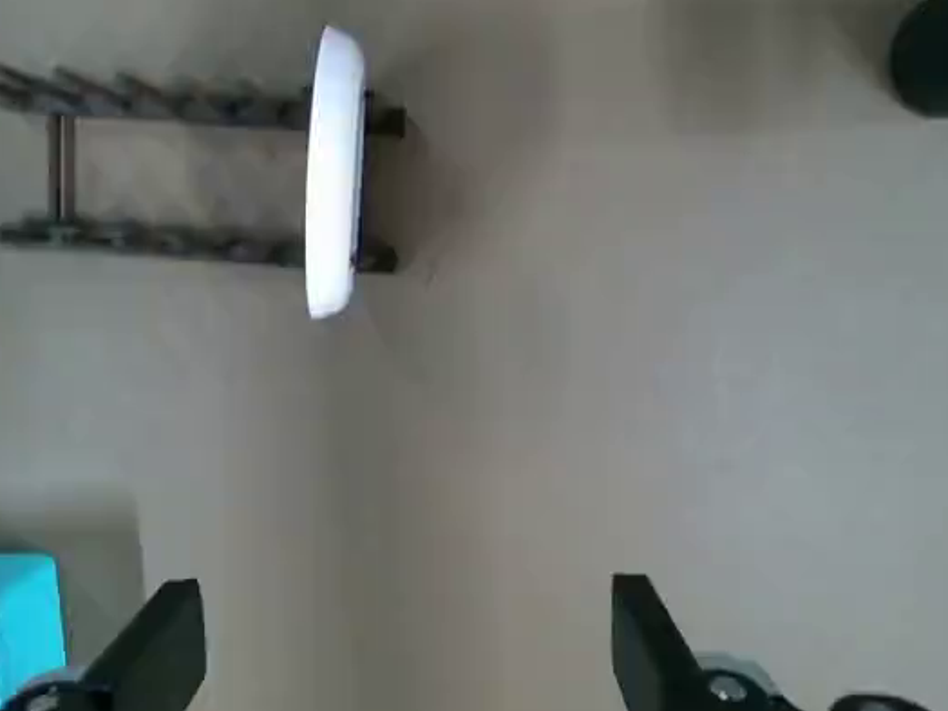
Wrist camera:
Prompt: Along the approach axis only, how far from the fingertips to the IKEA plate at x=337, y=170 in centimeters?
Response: 23.3 centimetres

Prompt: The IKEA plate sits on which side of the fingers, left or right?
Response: left

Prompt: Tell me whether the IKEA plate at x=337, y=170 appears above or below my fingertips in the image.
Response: above

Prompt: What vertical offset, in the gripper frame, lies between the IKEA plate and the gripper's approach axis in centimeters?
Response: up by 11.7 centimetres

